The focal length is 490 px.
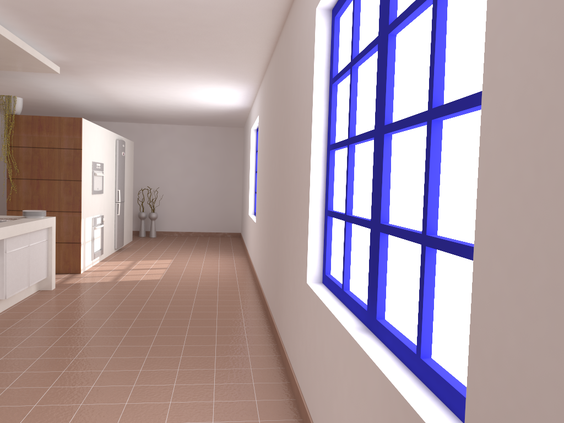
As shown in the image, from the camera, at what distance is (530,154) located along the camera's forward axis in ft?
2.41

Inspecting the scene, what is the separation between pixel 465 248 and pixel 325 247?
1473 millimetres

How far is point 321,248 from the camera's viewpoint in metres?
2.60

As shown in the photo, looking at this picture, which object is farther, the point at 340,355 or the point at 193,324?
the point at 193,324

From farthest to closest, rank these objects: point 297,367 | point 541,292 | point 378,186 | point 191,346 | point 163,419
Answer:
point 191,346 → point 297,367 → point 163,419 → point 378,186 → point 541,292

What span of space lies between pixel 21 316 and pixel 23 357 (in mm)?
1092

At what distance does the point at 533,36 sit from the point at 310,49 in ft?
6.69

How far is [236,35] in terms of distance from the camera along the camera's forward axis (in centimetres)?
420

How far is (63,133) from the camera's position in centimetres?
618

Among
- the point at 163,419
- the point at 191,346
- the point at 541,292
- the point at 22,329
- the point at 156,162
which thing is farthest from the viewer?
the point at 156,162

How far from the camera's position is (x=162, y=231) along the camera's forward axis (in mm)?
11023

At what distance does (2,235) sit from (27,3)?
1.86 m

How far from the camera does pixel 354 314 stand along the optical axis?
6.46 ft

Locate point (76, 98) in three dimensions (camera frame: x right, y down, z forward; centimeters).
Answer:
(-328, -180, 780)

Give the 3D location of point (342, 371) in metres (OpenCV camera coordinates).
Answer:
(0.23, 0.59, 1.81)

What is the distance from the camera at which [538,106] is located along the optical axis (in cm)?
72

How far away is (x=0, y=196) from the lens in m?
10.1

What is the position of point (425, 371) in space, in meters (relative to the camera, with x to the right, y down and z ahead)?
(0.38, 0.42, 1.30)

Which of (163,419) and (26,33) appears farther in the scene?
(26,33)

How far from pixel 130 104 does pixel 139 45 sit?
3845mm

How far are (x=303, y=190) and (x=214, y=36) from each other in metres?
2.15

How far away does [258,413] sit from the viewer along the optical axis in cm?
261
